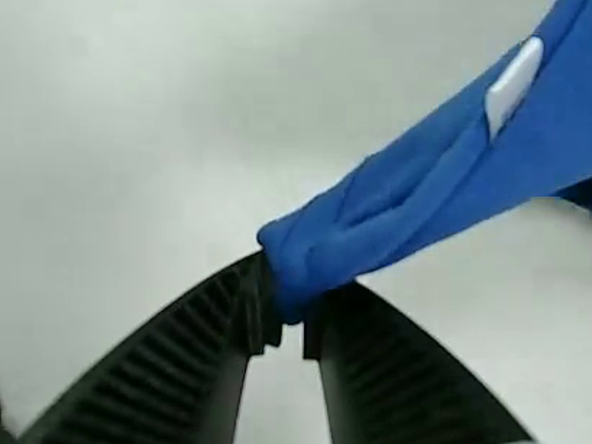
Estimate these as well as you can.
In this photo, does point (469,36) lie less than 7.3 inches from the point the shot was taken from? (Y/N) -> N
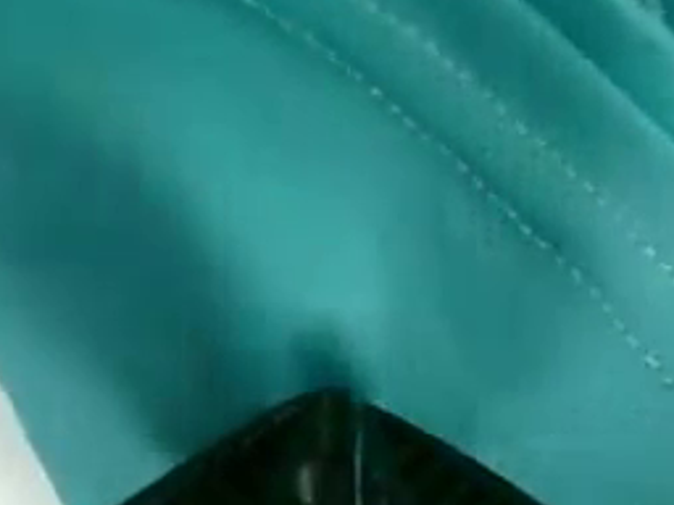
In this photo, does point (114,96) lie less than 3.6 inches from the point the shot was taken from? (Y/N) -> N
